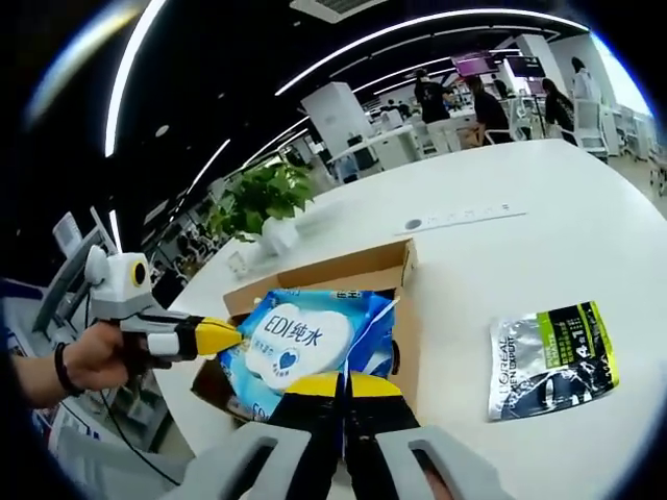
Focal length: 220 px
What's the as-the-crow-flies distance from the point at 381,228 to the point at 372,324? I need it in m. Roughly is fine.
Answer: Roughly 0.42 m.
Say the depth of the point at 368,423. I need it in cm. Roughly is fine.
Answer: Roughly 6 cm.
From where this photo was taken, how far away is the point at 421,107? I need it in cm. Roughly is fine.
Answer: Roughly 193 cm.
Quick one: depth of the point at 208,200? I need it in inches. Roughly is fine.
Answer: Roughly 212 in.
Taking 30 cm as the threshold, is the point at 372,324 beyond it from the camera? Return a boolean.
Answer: False
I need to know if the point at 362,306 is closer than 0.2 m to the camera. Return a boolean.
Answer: True
